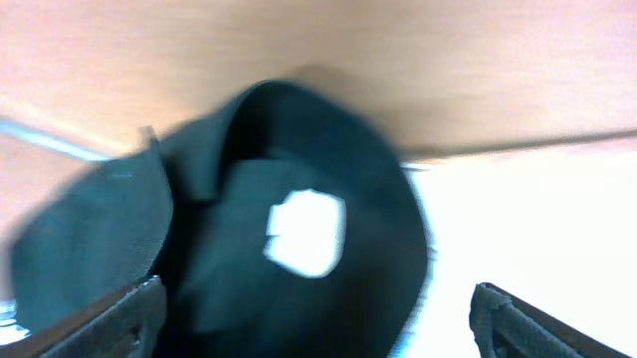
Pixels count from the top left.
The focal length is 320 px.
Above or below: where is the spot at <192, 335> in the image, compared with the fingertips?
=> Below
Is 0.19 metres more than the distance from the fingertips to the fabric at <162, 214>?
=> Yep
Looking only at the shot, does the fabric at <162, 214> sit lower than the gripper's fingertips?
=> Nope
